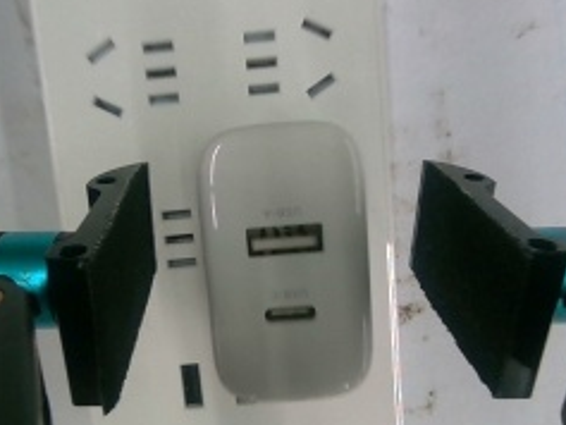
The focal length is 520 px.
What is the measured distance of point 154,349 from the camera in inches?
5.36

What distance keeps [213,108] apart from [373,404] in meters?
0.089

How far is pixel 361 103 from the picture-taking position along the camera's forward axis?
5.22 inches

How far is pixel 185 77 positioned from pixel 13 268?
0.068m

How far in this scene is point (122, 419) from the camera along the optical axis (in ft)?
0.451

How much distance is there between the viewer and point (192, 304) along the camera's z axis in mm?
135

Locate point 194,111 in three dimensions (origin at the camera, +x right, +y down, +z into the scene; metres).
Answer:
(-0.022, -0.026, 0.130)

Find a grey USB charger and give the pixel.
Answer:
[285, 259]

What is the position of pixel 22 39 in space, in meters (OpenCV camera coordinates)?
(-0.079, -0.053, 0.153)

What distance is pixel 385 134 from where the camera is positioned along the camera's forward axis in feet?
0.439

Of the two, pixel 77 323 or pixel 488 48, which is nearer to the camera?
pixel 77 323

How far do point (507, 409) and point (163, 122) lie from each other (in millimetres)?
144

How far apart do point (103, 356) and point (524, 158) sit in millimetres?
141

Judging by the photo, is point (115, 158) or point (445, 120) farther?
point (445, 120)

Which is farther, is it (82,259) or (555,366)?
(555,366)

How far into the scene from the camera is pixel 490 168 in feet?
0.546

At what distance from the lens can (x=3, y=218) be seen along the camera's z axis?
6.25 inches

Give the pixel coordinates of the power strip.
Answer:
[216,125]

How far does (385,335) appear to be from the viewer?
5.47 inches
